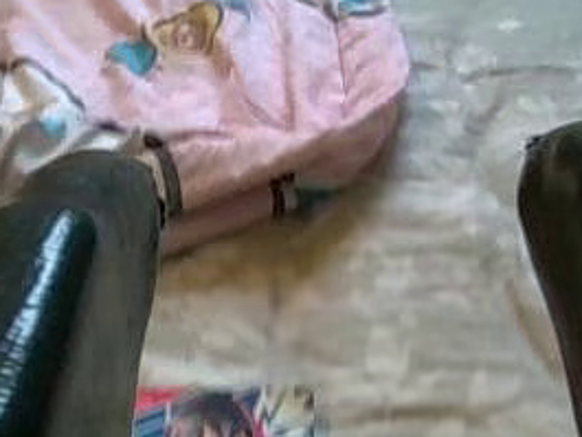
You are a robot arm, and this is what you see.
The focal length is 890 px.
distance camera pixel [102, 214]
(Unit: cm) 7.6 centimetres
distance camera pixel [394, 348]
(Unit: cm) 49.4 centimetres
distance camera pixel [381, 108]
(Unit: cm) 60.1 centimetres
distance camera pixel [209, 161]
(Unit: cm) 54.7 centimetres
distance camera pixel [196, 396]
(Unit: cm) 45.7 centimetres
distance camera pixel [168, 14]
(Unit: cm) 75.6 centimetres
